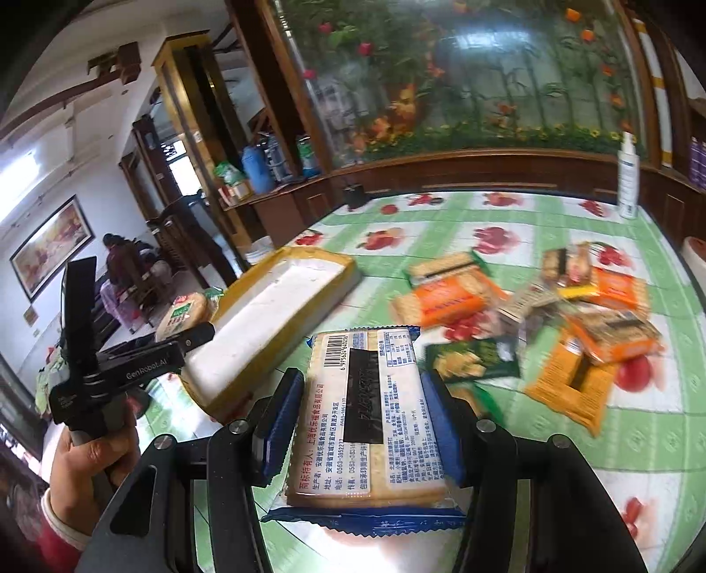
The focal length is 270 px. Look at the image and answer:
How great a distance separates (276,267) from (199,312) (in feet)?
0.90

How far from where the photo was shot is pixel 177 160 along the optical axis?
3019mm

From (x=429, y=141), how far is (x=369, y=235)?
0.94 meters

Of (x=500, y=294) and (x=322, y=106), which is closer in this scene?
(x=500, y=294)

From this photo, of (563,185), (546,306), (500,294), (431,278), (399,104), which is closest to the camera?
(546,306)

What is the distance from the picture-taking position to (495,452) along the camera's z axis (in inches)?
2.46

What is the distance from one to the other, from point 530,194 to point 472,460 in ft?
1.99

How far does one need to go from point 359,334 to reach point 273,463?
0.10 metres

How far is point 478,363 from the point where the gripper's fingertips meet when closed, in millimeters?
143

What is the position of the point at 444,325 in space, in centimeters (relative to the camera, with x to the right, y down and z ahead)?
(9.2, 2.3, 28.5)

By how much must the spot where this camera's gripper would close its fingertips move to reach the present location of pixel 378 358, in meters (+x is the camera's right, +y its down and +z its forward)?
(0.009, -0.008, 0.010)

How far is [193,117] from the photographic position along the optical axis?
58.03 inches

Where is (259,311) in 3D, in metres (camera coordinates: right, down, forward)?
(-0.168, 0.013, 0.431)

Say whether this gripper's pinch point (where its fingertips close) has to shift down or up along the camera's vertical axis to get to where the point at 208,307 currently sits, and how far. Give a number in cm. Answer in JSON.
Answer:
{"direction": "up", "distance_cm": 3.3}

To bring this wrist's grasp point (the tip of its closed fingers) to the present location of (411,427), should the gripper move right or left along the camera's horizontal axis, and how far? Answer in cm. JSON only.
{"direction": "right", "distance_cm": 1.9}

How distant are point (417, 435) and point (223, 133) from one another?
2504 millimetres

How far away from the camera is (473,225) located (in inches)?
17.31

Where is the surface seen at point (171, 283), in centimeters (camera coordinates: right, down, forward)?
(-261.3, -28.6, 310.4)

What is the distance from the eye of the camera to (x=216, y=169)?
5.647 ft

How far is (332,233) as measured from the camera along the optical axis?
60.3cm

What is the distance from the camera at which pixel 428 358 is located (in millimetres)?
252

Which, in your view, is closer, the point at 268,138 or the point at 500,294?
the point at 500,294

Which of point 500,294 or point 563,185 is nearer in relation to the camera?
point 500,294

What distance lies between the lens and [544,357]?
211 mm

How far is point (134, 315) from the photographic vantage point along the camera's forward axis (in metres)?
2.48

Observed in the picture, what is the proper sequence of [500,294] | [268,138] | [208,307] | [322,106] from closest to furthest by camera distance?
[208,307], [500,294], [322,106], [268,138]

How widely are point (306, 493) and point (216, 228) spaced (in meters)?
1.35
